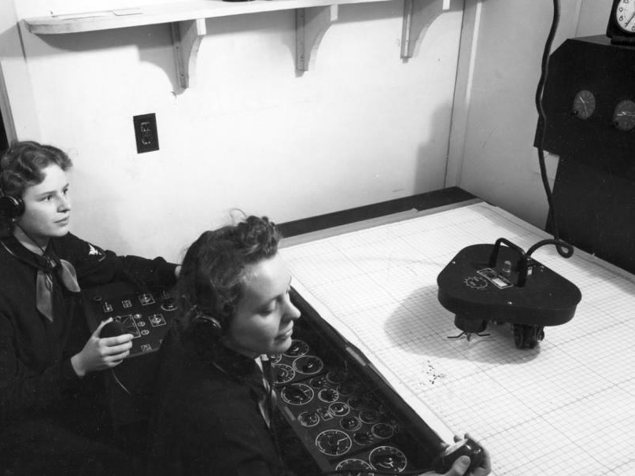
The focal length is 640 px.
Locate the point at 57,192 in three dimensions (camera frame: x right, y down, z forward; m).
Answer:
(-0.58, -0.10, 1.40)

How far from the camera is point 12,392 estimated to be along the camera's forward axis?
1.28m

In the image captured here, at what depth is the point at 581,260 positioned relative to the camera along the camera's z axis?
1696mm

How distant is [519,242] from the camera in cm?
174

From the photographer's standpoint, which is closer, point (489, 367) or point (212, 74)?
point (489, 367)

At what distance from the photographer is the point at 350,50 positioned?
197 centimetres

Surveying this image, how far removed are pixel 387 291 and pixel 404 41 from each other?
0.91 meters

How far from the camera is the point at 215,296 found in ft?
3.26

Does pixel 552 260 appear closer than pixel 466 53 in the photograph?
Yes

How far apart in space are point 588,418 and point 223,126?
1223 mm

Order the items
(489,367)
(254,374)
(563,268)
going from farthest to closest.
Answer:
(563,268) > (489,367) > (254,374)

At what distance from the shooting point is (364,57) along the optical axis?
201 centimetres

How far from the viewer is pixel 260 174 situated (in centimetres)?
199

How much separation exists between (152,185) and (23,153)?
0.49 meters

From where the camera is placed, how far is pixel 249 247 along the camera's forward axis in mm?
1007

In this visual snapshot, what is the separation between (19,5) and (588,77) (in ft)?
4.41

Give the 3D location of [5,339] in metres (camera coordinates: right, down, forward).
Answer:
(-0.65, 0.21, 1.30)

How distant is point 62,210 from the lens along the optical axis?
4.62ft

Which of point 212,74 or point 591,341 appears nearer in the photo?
point 591,341

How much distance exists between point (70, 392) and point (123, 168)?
670mm

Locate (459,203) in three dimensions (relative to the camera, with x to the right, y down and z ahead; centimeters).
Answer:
(44, -11, 203)

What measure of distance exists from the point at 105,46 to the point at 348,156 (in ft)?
2.77

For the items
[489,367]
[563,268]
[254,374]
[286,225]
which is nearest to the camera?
[254,374]
